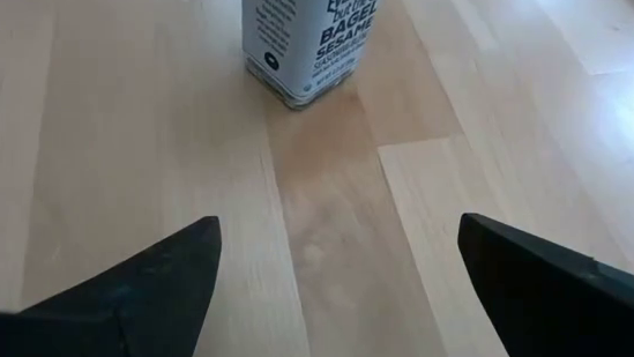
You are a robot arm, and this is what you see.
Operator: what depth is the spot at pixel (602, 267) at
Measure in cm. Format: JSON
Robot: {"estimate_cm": 7.4}
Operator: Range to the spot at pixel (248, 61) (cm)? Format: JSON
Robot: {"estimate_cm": 17.4}
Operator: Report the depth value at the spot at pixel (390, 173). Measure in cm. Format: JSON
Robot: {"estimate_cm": 16.8}
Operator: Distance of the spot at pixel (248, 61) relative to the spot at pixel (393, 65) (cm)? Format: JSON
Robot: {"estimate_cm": 7.7}
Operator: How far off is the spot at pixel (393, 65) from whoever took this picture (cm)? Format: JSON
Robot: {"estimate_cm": 20.0}
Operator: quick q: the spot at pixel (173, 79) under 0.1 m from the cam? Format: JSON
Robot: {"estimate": false}
